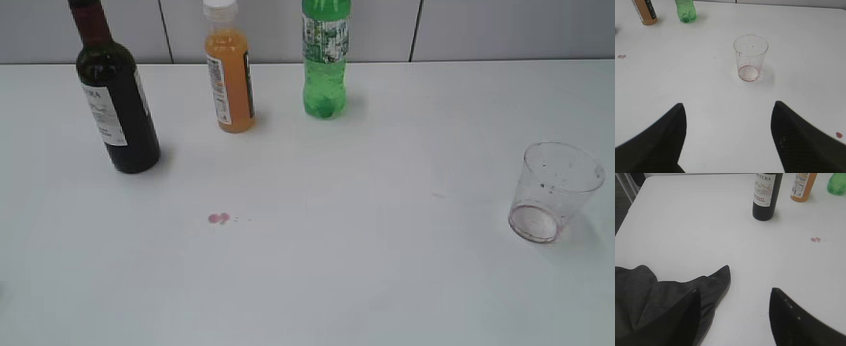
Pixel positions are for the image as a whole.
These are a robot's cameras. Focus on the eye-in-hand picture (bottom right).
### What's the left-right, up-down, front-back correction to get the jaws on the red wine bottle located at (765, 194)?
6.9 cm right, 5.9 cm up and 31.1 cm forward.

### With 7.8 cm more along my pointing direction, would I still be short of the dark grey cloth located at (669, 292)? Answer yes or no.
yes

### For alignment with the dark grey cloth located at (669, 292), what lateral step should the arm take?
10.8 cm left, approximately.

